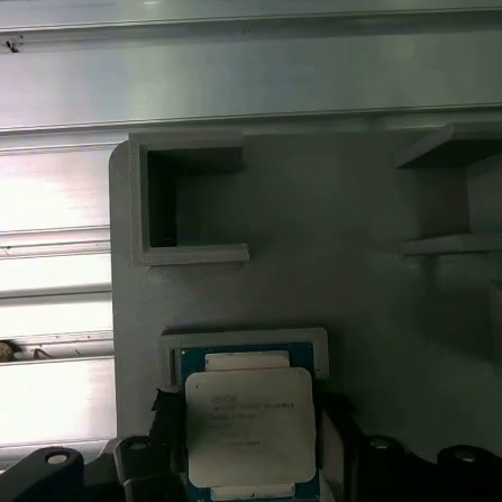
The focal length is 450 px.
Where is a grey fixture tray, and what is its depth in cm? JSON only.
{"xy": [490, 176], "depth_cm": 15.3}
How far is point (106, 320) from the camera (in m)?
0.168
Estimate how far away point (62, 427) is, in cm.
16.6
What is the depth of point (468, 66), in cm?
17.7
